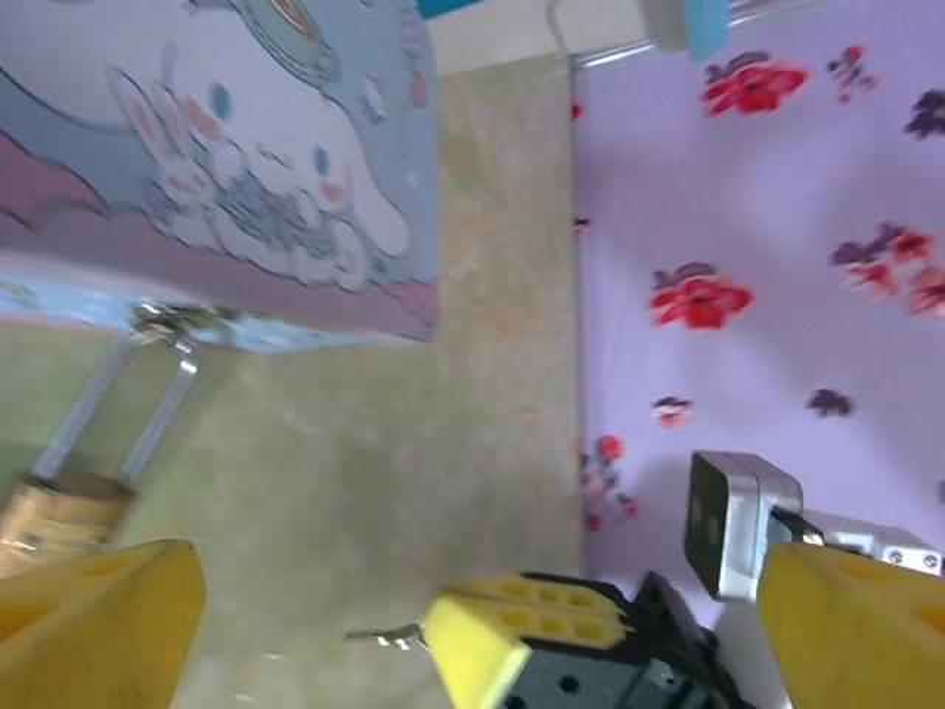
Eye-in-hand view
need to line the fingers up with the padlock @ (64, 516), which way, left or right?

left

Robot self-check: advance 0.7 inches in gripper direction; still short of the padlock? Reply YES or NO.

YES

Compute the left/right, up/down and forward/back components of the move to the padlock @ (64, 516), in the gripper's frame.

4.1 inches left, 1.3 inches down, 1.4 inches forward

